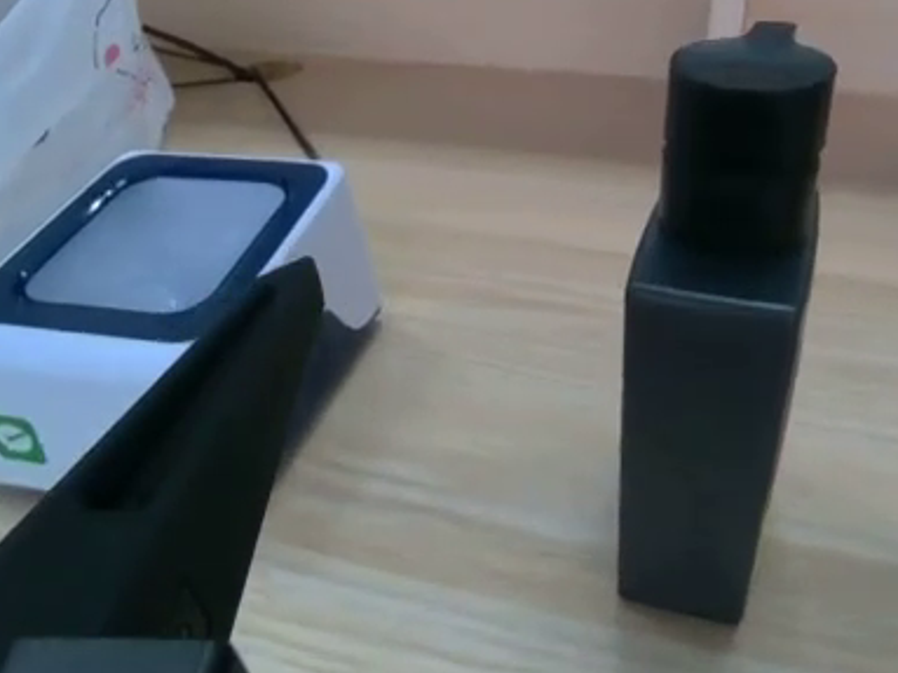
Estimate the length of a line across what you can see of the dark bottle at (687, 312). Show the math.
True size ≈ 3.2 cm
Endpoints: (625, 302), (801, 331)
Size in pixels = √((801 - 625)² + (331 - 302)²) = 178 px
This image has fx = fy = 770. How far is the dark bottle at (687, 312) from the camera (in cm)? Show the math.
Depth = focal length × true size / size in pixels = 770 × 3.2 / 178 = 13.8 cm
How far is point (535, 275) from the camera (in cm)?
33.1
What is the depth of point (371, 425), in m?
0.263
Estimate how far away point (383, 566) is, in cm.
21.9
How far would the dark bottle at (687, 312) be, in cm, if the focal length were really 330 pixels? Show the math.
Depth = focal length × true size / size in pixels = 330 × 3.2 / 178 = 5.9 cm
